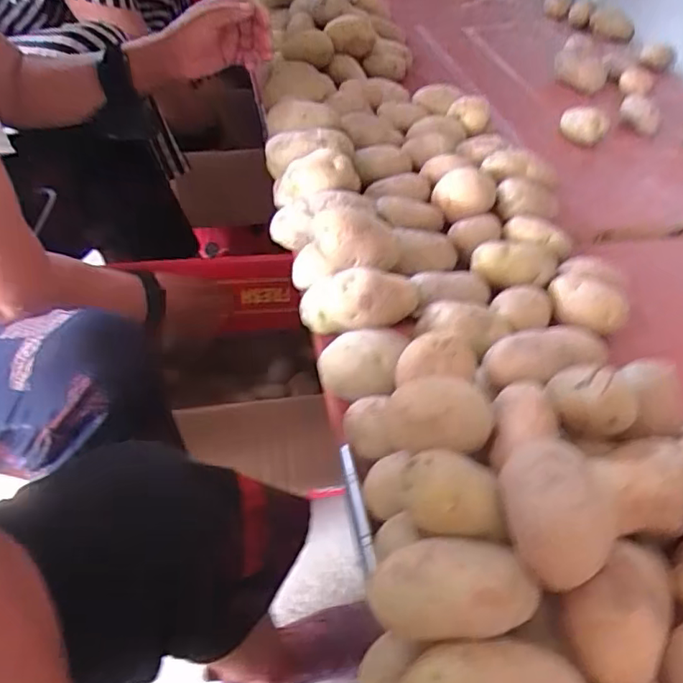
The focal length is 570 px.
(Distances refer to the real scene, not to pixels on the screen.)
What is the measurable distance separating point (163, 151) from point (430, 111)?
42.4cm

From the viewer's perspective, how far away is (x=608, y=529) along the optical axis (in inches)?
11.39

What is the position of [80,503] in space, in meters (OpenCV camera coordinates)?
(-0.173, 0.108, 0.386)

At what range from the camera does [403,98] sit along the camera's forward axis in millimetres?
802

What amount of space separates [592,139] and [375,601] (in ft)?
2.469

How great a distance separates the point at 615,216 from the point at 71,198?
681mm

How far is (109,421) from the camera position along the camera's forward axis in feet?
1.427

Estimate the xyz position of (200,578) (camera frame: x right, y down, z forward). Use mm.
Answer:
(-102, 171, 412)

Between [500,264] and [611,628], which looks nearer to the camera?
[611,628]

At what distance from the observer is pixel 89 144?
28.15 inches

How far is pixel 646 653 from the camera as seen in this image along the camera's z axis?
0.920 feet

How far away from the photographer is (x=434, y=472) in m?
0.318

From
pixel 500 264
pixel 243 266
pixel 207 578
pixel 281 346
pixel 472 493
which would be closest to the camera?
pixel 472 493

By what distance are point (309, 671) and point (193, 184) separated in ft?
2.830

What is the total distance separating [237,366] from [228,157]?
38.2 centimetres

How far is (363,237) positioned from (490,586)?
11.75 inches

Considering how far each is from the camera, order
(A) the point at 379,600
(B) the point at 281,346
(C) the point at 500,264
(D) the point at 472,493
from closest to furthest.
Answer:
(A) the point at 379,600
(D) the point at 472,493
(C) the point at 500,264
(B) the point at 281,346

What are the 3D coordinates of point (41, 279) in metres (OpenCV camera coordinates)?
(-0.263, -0.054, 0.518)

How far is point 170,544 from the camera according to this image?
0.404 meters

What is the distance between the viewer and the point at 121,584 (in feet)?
1.331

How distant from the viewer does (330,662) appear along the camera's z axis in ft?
2.080

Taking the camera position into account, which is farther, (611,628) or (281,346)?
(281,346)

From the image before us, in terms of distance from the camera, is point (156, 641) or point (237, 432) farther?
point (237, 432)
